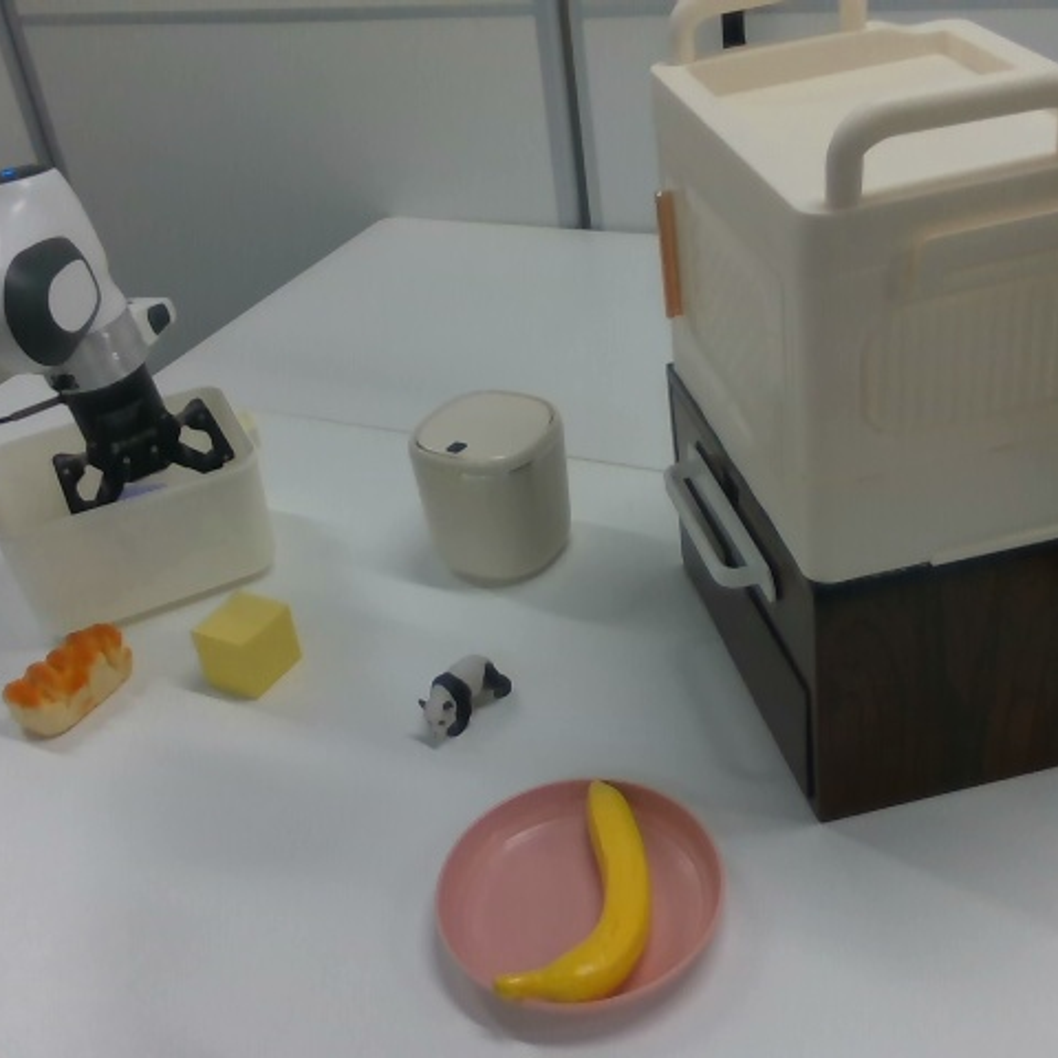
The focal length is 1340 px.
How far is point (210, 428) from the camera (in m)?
1.21
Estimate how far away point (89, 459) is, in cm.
118.3
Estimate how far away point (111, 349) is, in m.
1.11
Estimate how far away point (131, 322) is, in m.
1.13
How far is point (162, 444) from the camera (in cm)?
119.9
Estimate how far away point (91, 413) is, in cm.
114.2
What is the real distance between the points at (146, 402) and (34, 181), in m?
0.21
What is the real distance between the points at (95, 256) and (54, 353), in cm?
11.3
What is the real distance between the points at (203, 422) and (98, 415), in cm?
9.9
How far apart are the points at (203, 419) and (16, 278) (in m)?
0.25
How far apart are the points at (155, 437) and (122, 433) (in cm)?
4.5
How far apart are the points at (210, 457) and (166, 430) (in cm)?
5.2
